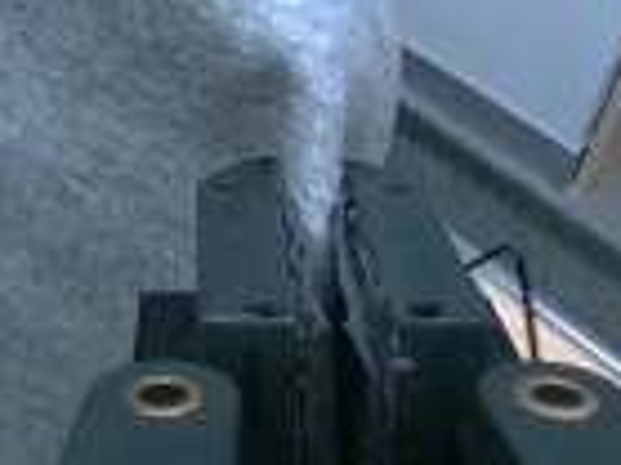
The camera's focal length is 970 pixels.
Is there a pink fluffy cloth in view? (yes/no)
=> No
